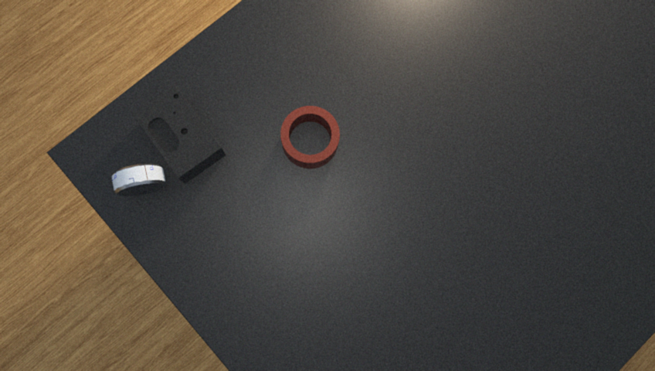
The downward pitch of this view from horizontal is 79°.
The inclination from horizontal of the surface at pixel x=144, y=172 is 30°.
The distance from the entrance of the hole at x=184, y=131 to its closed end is 11mm.
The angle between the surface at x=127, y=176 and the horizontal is 9°.
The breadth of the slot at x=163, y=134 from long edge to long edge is 34mm.
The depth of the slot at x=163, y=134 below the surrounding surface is 8mm.
